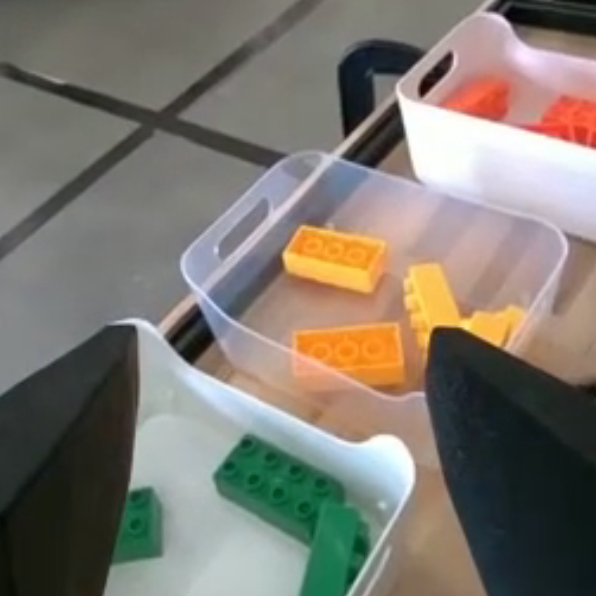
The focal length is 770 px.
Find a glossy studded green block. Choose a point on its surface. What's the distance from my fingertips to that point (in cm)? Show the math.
Where the fingertips would meet: at (297, 366), depth ≈ 11.0 cm
Glossy studded green block: at (138, 542), depth ≈ 40.9 cm
Ahead = object depth - fingertip depth = 40.9 - 11.0 = 29.9 cm
Right of the fingertips ≈ -5.7 cm
Down from the fingertips ≈ 14.6 cm
Total distance = √(ahead² + right² + down²) = √(29.9² + (-5.7)² + 14.6²) = 33.8 cm
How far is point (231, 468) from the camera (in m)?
0.426
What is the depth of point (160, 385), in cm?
47.4
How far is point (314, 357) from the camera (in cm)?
47.2
